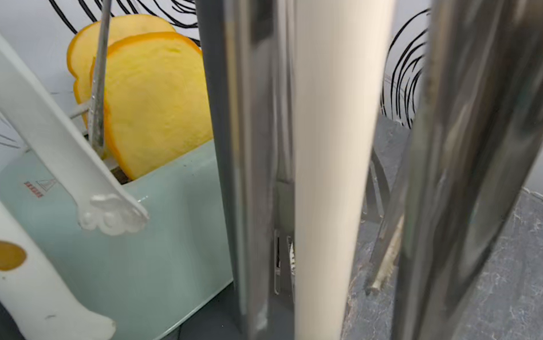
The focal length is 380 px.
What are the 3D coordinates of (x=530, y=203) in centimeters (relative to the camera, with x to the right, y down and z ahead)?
(39.8, 4.6, 52.6)

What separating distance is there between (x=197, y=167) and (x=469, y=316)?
1.093ft

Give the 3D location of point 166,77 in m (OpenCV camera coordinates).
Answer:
(-0.082, -0.069, 0.356)

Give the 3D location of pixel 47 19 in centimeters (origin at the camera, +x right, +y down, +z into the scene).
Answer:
(-21.5, -13.6, 45.8)

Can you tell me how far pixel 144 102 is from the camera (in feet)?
1.138

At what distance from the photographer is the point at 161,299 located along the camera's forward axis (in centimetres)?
36.9

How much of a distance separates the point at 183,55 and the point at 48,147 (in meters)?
0.217

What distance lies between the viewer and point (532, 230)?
1.596 feet

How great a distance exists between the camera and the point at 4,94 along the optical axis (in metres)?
0.147

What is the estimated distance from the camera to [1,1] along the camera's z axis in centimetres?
43.0

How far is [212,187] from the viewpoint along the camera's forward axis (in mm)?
367

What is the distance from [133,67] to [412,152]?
296 millimetres

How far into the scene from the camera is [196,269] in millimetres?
385

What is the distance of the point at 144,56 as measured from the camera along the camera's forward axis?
1.124 ft

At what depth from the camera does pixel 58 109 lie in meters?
0.156

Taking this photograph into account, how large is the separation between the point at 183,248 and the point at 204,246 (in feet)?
0.078
